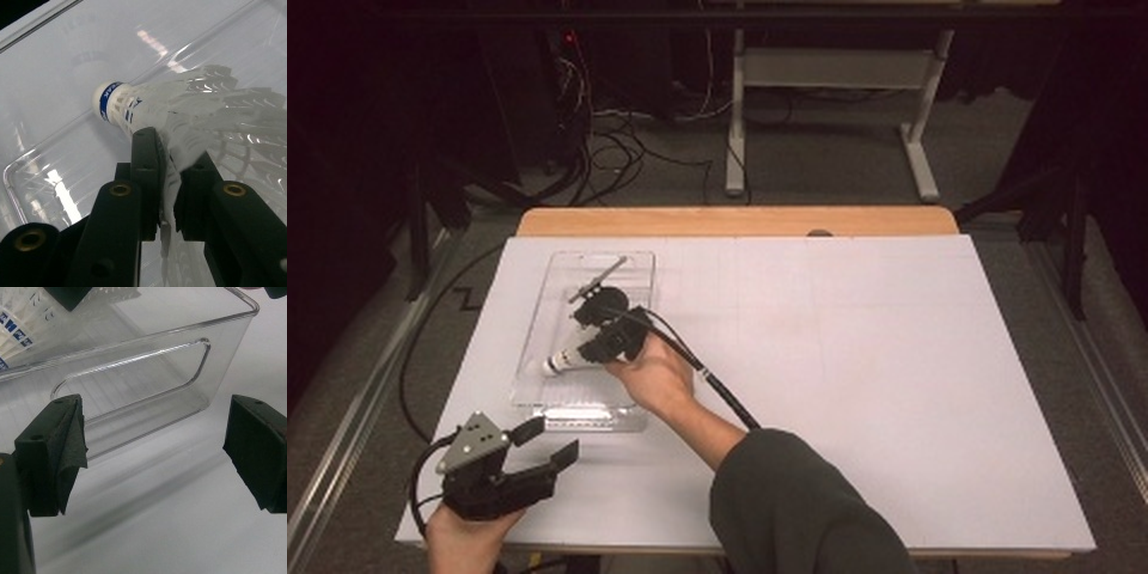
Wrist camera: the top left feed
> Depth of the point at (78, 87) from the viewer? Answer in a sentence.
Along the camera's viewing axis, the point at (78, 87) is 19.2 cm out.
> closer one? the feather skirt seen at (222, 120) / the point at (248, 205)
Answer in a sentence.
Comparing the feather skirt seen at (222, 120) with the point at (248, 205), the nearer to the camera is the point at (248, 205).
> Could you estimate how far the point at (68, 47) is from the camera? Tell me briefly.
The point at (68, 47) sits 20.7 cm from the camera.
